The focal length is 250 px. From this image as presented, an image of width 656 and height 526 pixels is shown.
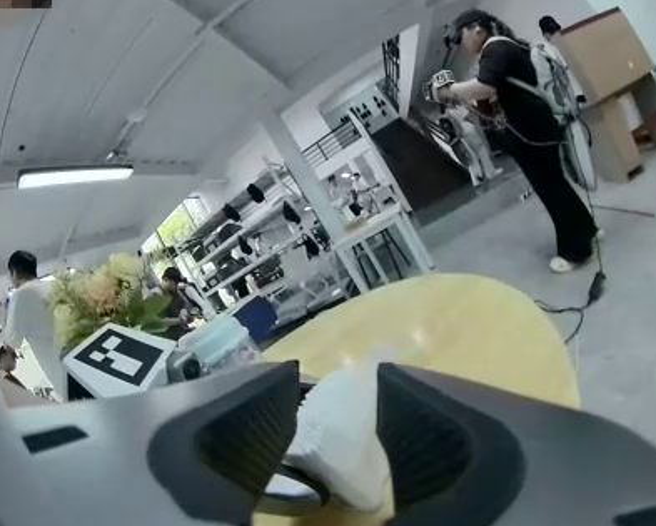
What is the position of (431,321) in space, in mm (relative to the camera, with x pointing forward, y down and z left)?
(339, 85, -146)

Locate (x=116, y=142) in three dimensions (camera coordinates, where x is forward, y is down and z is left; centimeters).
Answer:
(204.6, -121.6, 227.8)

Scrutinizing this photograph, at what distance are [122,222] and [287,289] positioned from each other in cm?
331.0

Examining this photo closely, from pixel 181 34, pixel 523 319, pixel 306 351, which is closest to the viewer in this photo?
pixel 523 319

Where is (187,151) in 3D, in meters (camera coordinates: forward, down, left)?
(3.082, -1.535, 1.996)

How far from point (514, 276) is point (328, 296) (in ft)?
5.92

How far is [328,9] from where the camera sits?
6.024ft

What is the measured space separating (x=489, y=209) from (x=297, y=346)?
313.8 cm

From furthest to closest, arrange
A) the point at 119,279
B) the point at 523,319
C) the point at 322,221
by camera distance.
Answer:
the point at 322,221, the point at 119,279, the point at 523,319

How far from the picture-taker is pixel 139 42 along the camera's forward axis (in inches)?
48.72

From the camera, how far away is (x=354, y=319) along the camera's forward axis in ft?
1.64

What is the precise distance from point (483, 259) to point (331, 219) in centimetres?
180.1

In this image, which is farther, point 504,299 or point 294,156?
point 294,156

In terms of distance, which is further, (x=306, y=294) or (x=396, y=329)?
(x=306, y=294)

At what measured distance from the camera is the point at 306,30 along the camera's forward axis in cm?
204.4

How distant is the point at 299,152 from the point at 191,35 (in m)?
1.77

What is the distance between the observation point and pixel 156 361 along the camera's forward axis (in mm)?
174

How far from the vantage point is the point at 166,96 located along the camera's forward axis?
1.94 m

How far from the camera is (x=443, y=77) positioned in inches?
38.50

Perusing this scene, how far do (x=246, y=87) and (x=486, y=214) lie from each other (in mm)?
3340

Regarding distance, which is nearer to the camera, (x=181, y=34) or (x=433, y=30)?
(x=181, y=34)

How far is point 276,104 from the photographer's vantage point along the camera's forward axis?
9.353ft

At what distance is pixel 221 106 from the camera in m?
2.59
